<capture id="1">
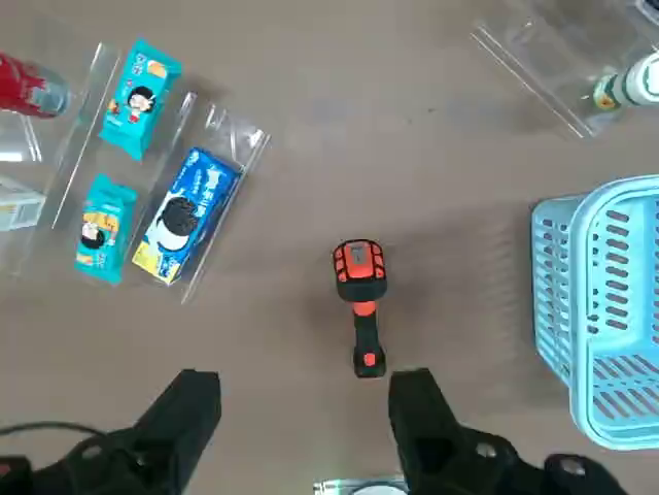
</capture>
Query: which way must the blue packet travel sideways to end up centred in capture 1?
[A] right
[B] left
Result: [A] right
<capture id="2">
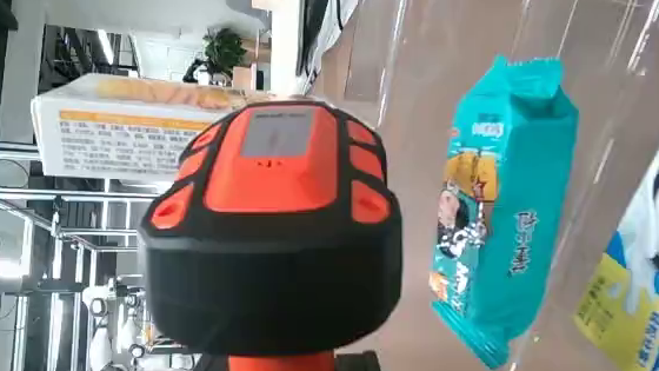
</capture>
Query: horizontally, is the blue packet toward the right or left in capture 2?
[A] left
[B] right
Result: [B] right
